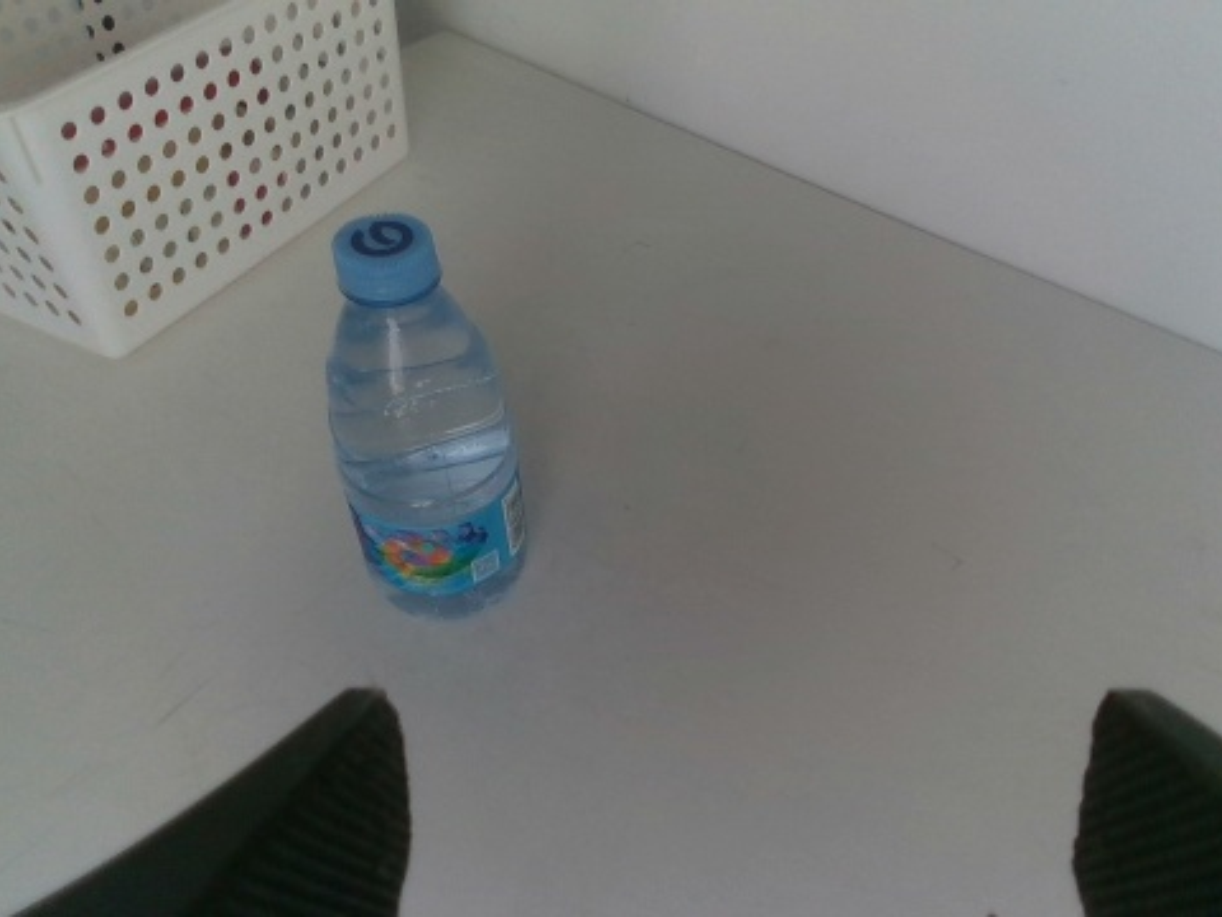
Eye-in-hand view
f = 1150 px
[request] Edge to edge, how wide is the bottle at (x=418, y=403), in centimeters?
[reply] 5.9 centimeters
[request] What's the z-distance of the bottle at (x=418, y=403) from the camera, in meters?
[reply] 0.383 meters
